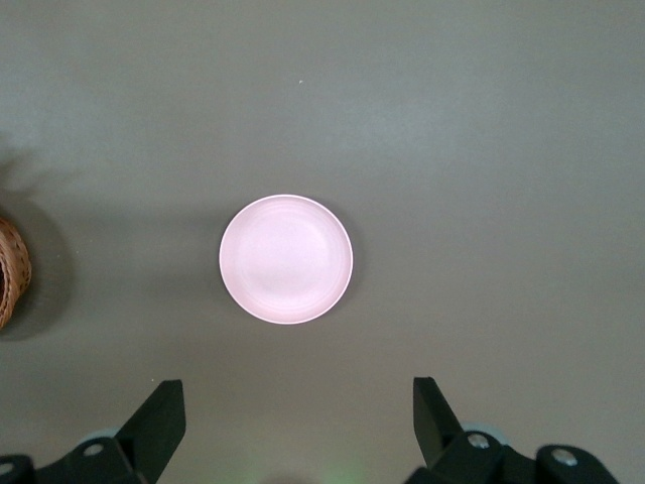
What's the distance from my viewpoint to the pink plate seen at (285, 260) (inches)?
Approx. 23.4 inches.

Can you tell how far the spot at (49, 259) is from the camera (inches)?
Approx. 23.7 inches.

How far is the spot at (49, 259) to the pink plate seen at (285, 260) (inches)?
Approx. 14.5 inches.

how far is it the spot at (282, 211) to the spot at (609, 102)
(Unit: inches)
Approx. 19.6 inches.

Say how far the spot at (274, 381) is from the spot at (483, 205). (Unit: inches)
Approx. 17.0 inches.

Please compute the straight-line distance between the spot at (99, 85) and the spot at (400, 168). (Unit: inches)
Approx. 17.7 inches.

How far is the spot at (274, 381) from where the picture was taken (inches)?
Approx. 25.2 inches.

